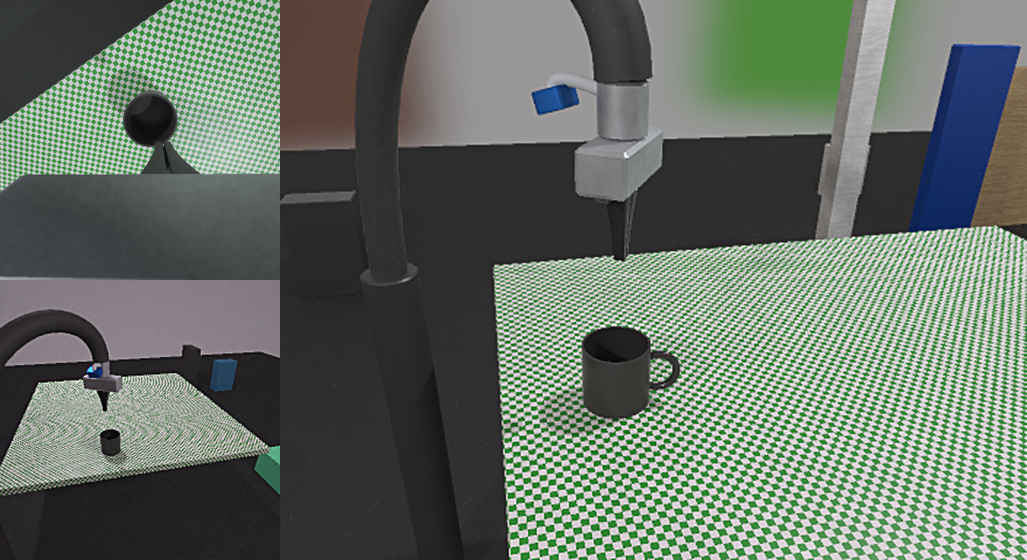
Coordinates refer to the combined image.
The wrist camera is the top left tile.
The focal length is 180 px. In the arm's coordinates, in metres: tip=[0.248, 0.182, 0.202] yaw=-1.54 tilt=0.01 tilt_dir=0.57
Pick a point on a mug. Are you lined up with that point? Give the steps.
Mug: pixel (150, 118)
Going straight down, the gripper lands at: (157, 112)
Offset right in the image ≈ -0.013 m
Offset up in the image ≈ -0.013 m
Image right, in the arm's axes = (cos(yaw), sin(yaw)) = (cos(-1.54), sin(-1.54)) = (0.031, -1.000)
Image up, in the arm's axes = (-sin(yaw), cos(yaw)) = (1.000, 0.031)
Move = offset right * image right + offset up * image up = -0.013 * (0.031, -1.000) + (-0.013) * (1.000, 0.031) = (-0.013, 0.013) m
New position = tip + move = (0.248, 0.182) + (-0.013, 0.013) = (0.235, 0.195) m
Distance to move = sqrt((-0.013)^2 + 0.013^2) = 0.018 m
Lined up (within 0.02 m)? 0.018 < 0.02, so yes
